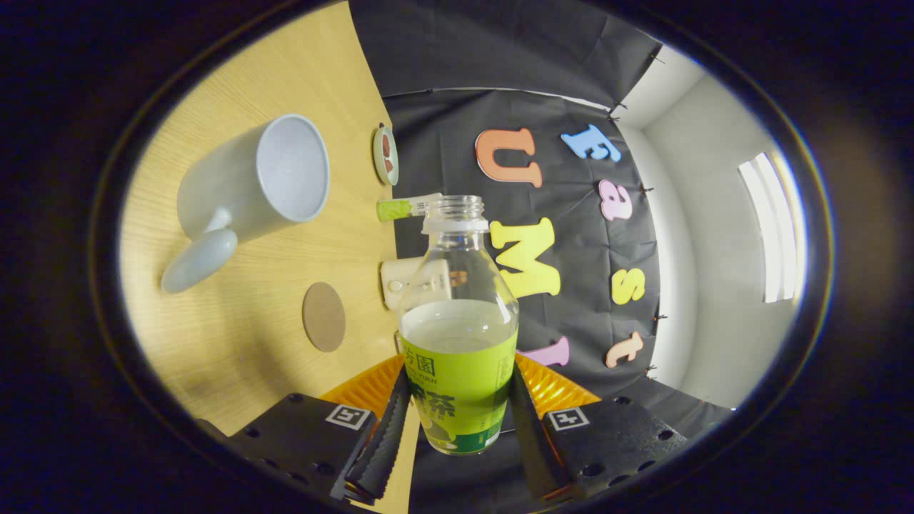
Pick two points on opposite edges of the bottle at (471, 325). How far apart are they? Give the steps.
Physical size ≈ 5.5 cm
Edges: (399, 325), (518, 325)
Size in pixels = 518 - 399 = 119 px
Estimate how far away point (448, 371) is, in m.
0.090
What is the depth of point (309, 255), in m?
0.290
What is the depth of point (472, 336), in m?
0.091
